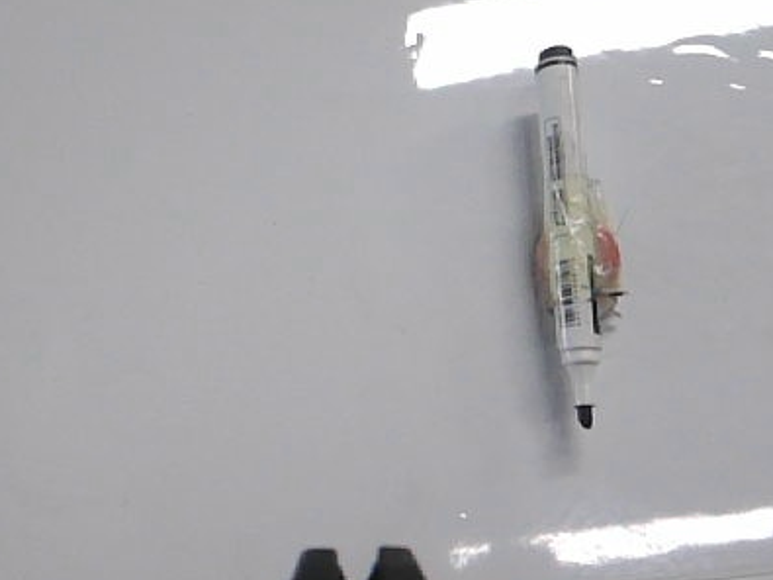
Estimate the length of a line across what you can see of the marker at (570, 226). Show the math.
Actual size ≈ 13.6 cm
Edges: (561, 45), (581, 425)
Size in pixels = √((581 - 561)² + (425 - 45)²) = 381 px
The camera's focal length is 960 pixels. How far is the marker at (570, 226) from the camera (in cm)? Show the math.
Depth = focal length · actual size / size in pixels = 960 · 13.6 / 381 = 34.3 cm
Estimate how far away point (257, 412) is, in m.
0.341
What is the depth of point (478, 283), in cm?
35.2
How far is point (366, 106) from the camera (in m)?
0.371
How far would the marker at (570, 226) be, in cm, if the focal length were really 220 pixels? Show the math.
Depth = focal length · actual size / size in pixels = 220 · 13.6 / 381 = 7.9 cm
